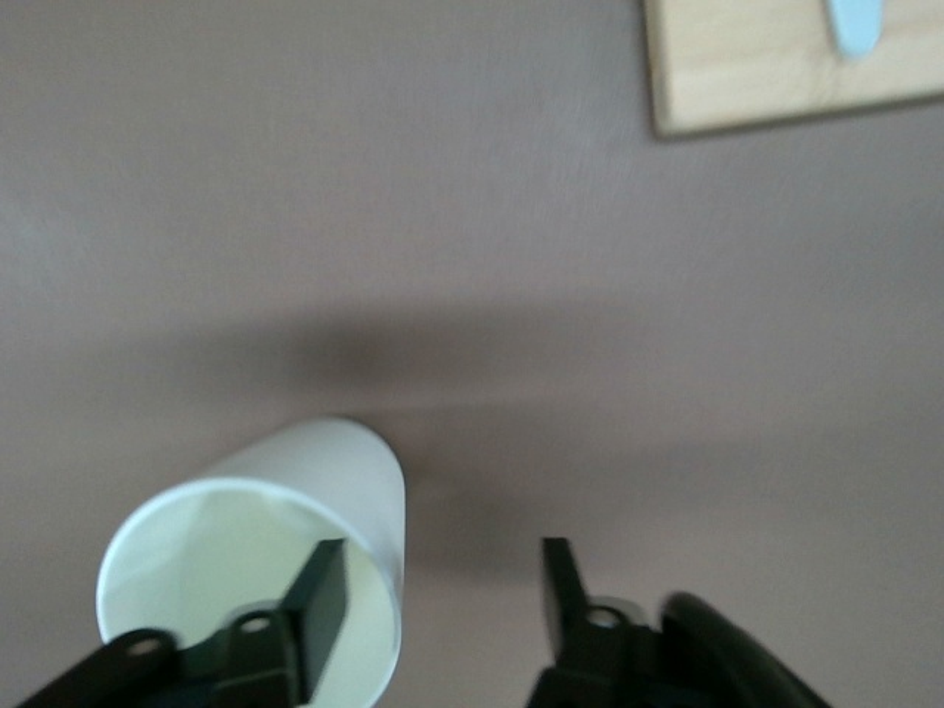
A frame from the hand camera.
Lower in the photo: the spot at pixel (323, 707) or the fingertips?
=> The spot at pixel (323, 707).
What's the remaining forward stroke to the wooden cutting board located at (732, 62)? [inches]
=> 1.2 inches.
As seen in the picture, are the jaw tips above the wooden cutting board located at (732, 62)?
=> No.
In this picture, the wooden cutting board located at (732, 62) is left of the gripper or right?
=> Right.
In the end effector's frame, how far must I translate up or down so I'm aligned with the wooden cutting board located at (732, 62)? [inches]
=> 5.9 inches up.
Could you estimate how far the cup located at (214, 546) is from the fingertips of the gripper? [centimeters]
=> 7.9 centimeters.
